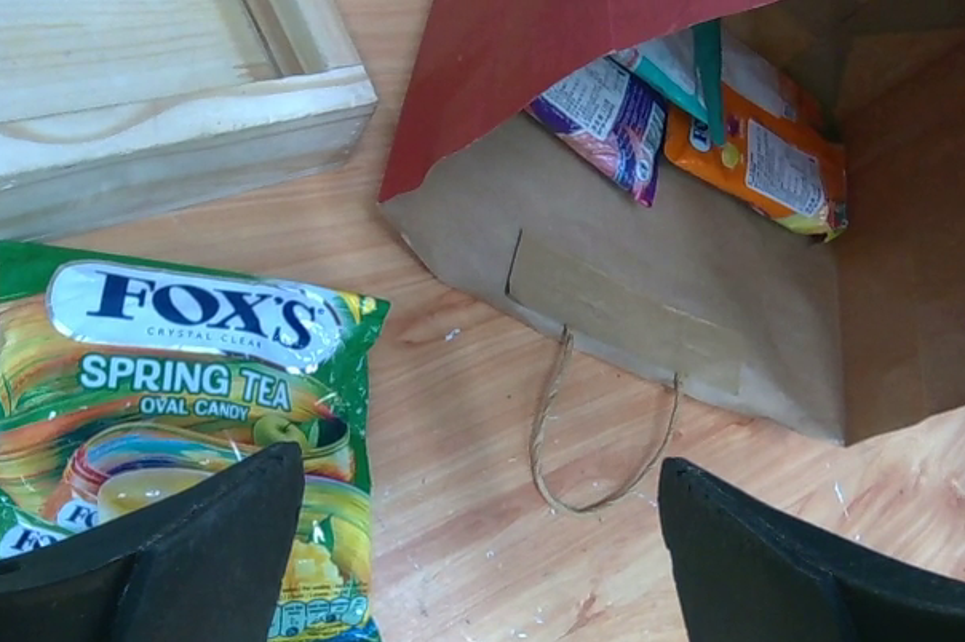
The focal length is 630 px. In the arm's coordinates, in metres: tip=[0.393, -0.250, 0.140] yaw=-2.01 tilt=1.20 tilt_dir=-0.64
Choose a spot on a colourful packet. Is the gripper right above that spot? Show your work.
Colourful packet: pixel (601, 109)
Where the gripper would land: (358, 497)
Offset right in the picture ~ 0.109 m
Offset up in the picture ~ 0.208 m
Picture right, in the arm's axes = (cos(yaw), sin(yaw)) = (cos(-2.01), sin(-2.01)) = (-0.425, -0.905)
Picture up, in the arm's axes = (-sin(yaw), cos(yaw)) = (0.905, -0.425)
Move = offset right * picture right + offset up * picture up = 0.109 * (-0.425, -0.905) + 0.208 * (0.905, -0.425) = (0.142, -0.187) m
Goal = tip + move = (0.393, -0.250) + (0.142, -0.187) = (0.535, -0.437) m
Distance to move = sqrt(0.142**2 + (-0.187)**2) = 0.235 m
Lined up (within 0.02 m)? 0.235 >= 0.02, so no
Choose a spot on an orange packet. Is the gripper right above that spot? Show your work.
Orange packet: pixel (775, 163)
Where the gripper would land: (358, 497)
Offset right in the picture ~ 0.247 m
Offset up in the picture ~ 0.223 m
Picture right, in the arm's axes = (cos(yaw), sin(yaw)) = (cos(-2.01), sin(-2.01)) = (-0.425, -0.905)
Picture up, in the arm's axes = (-sin(yaw), cos(yaw)) = (0.905, -0.425)
Move = offset right * picture right + offset up * picture up = 0.247 * (-0.425, -0.905) + 0.223 * (0.905, -0.425) = (0.097, -0.318) m
Goal = tip + move = (0.393, -0.250) + (0.097, -0.318) = (0.490, -0.568) m
Distance to move = sqrt(0.097**2 + (-0.318)**2) = 0.332 m
Lined up (within 0.02 m)? 0.332 >= 0.02, so no
